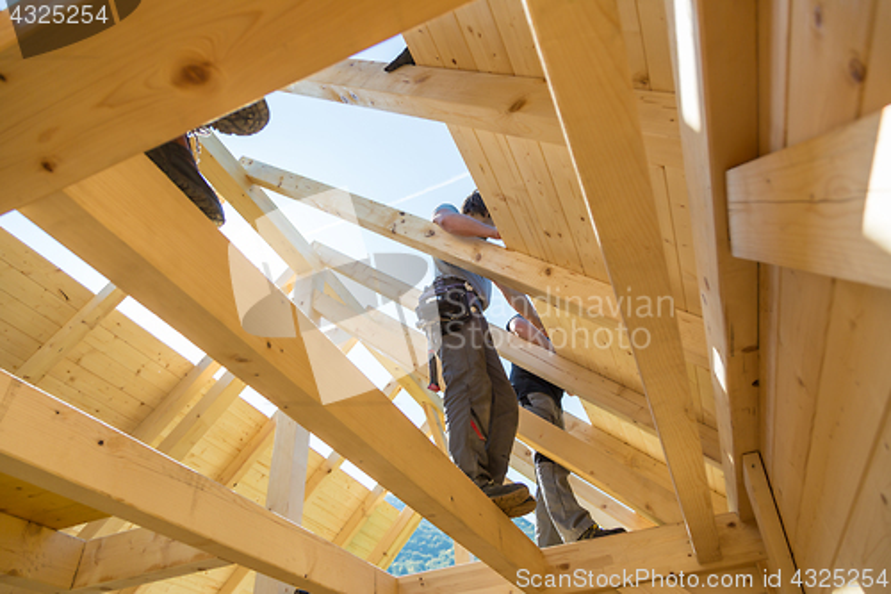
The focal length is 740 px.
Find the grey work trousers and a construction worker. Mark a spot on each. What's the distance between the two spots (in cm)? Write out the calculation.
Grey work trousers: pixel (478, 404), depth ≈ 299.3 cm
Construction worker: pixel (476, 366), depth ≈ 310.7 cm
Gap in the image plane ≈ 14.0 cm
Depth gap = 310.7 − 299.3 = 11.4 cm
Straight-line distance = √(gap in the image plane² + depth gap²) = √(14.0² + 11.4²) = 18.1 cm
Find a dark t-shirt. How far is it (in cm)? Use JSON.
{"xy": [531, 382], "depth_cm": 468.3}
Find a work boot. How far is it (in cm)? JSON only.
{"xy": [188, 177], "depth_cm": 224.7}
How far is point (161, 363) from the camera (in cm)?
528.8
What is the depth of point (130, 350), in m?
5.099
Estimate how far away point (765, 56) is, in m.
1.514
